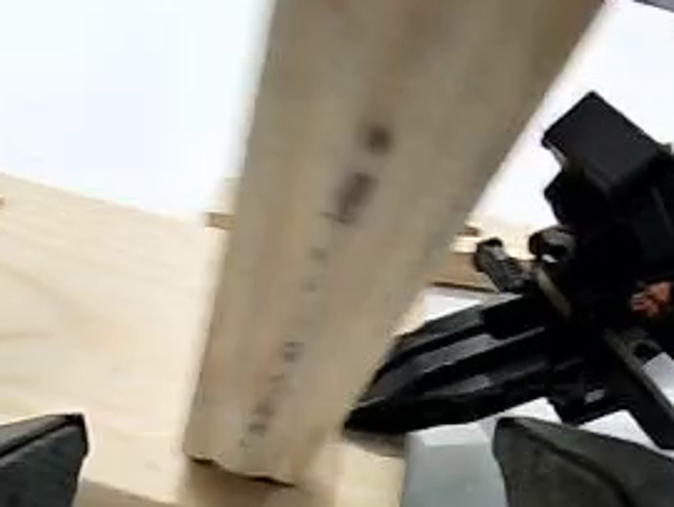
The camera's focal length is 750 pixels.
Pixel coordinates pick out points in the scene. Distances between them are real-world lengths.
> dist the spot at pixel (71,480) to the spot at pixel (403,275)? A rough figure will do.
7 cm
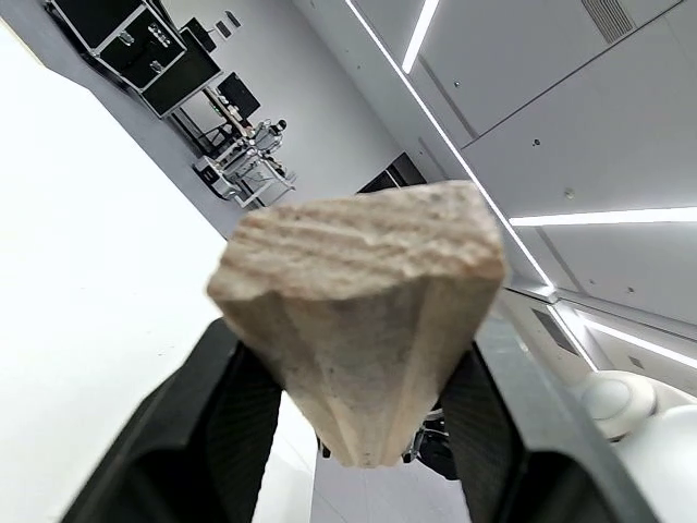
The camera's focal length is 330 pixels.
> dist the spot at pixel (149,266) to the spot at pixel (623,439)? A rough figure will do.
48 cm
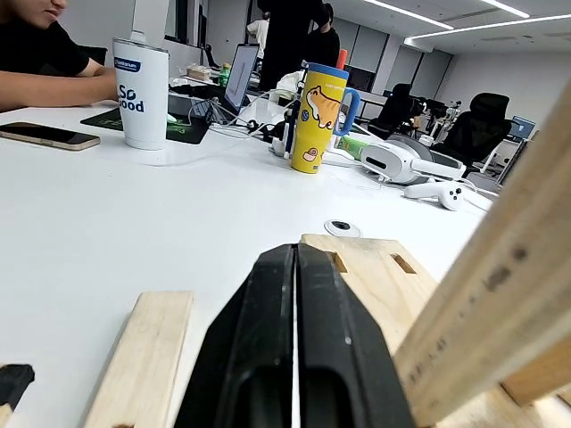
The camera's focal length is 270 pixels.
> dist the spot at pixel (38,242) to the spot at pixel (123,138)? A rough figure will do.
37 cm
